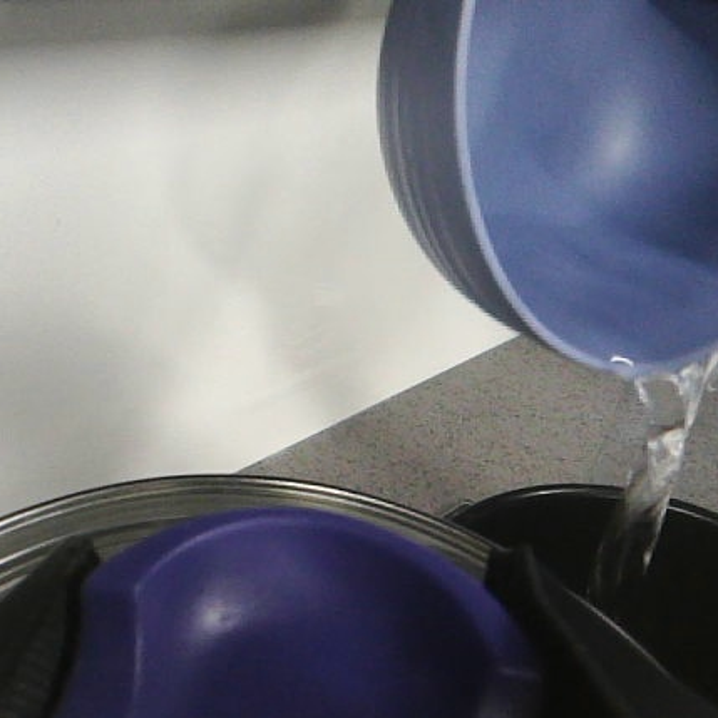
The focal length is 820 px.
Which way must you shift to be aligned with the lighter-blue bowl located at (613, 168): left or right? Right
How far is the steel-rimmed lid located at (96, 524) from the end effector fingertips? 6.6 cm
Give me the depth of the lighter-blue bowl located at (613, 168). 25.4 cm
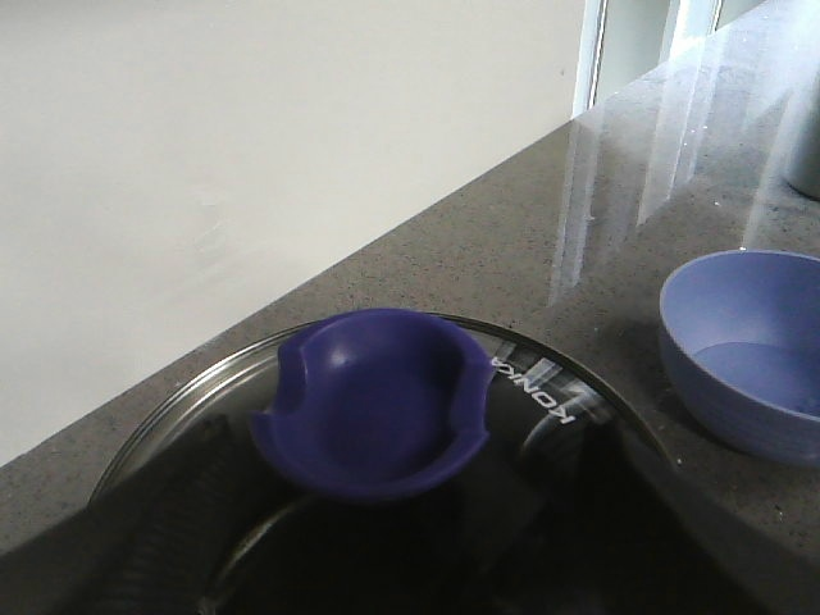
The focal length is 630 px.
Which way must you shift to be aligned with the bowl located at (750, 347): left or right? Right
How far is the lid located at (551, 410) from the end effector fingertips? 9.0 cm
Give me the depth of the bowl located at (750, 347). 41.5 cm
